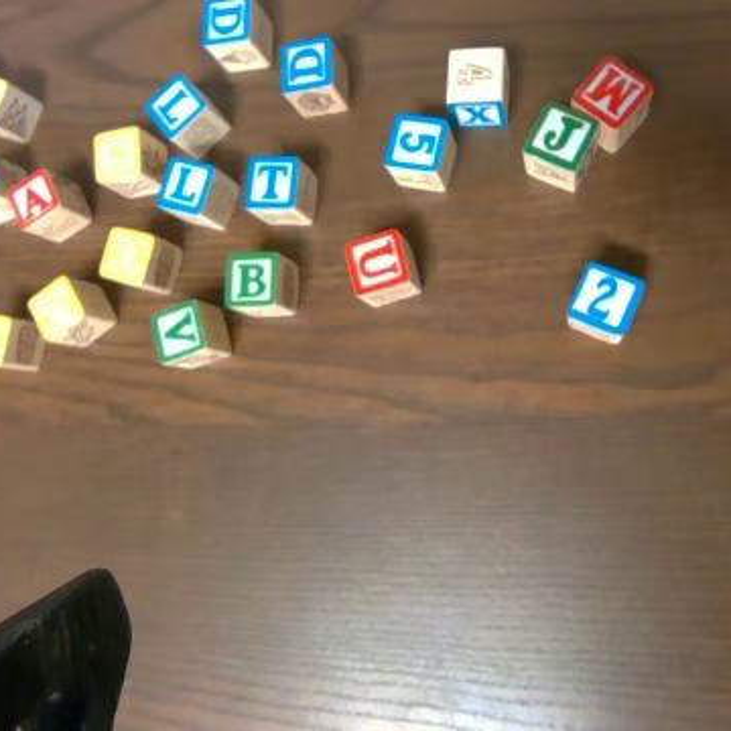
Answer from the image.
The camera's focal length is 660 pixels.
The red-framed cube near (382, 262) is on the left or the right of the end effector? -> left
Determine the axial distance between the fingertips and the yellow block near (128, 250). No need to be exact. Say it as you would aloud. -> two hundred ninety-six millimetres
left or right for the yellow block near (128, 250) -> left
If the hand keeps moving straight where it points, how far until the fingertips are level with the red-framed cube near (382, 262)? No need to be exact. Say it as you would aloud. -> two hundred sixty-three millimetres
